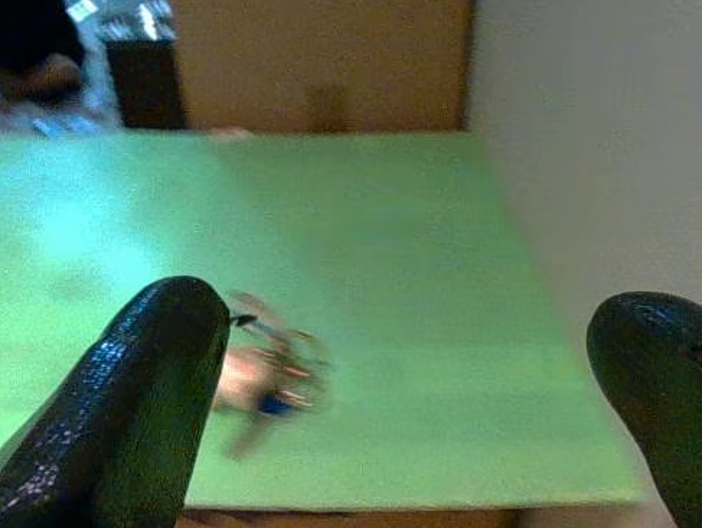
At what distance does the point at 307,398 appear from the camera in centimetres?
31.5

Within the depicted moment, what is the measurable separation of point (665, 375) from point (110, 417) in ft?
0.24

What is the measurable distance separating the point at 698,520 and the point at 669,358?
0.02 metres

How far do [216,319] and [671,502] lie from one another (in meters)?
0.07

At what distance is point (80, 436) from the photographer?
6.3 cm

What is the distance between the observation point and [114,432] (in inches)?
2.56

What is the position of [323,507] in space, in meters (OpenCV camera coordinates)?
(-0.012, 0.110, 0.264)

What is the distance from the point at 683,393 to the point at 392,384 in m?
0.25

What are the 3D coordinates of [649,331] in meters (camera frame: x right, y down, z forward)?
(0.044, 0.010, 0.084)

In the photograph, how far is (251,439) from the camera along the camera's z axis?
292mm

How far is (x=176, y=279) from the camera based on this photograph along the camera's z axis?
9.6 centimetres

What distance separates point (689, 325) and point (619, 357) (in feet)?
0.05

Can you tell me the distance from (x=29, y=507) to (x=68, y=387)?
0.054ft

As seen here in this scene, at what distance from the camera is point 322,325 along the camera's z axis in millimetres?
367

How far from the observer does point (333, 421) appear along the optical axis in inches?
11.90

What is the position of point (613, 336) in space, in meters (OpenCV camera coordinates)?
(0.043, 0.012, 0.095)

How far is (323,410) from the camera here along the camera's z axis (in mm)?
309

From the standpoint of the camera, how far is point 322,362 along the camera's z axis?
0.34m
